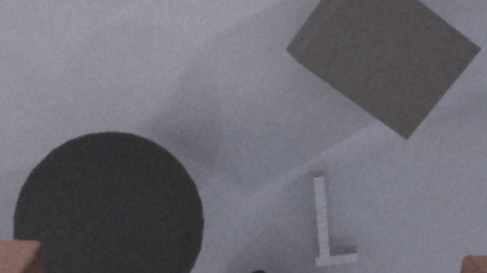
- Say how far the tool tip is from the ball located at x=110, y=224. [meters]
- That's about 0.040 m.
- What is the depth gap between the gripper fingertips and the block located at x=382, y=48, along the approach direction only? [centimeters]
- 4.4 cm in the pointing direction.
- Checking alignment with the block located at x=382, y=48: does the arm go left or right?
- Right.
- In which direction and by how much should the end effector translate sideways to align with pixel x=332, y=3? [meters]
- About 0.025 m right.
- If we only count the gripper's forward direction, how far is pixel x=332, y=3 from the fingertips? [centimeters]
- Around 5.1 cm forward.
